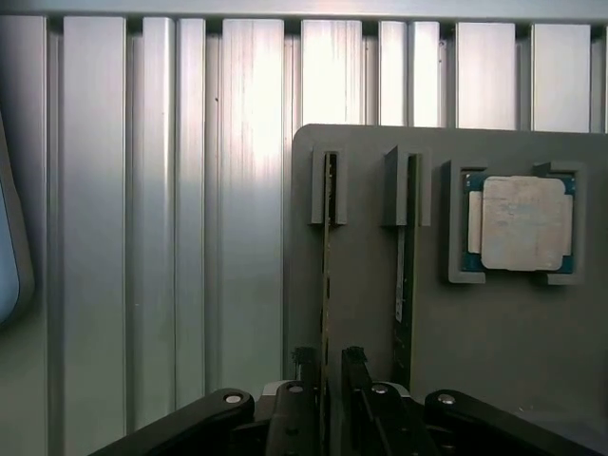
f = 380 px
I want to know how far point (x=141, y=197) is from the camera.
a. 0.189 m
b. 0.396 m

a. 0.189 m

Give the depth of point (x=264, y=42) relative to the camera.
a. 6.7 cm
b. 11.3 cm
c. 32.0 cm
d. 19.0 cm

d. 19.0 cm

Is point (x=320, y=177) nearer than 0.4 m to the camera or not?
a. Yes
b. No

a. Yes

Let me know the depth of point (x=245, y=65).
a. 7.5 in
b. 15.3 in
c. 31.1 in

a. 7.5 in

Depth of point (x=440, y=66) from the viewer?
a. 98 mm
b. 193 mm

b. 193 mm

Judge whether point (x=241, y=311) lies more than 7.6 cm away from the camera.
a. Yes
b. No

a. Yes

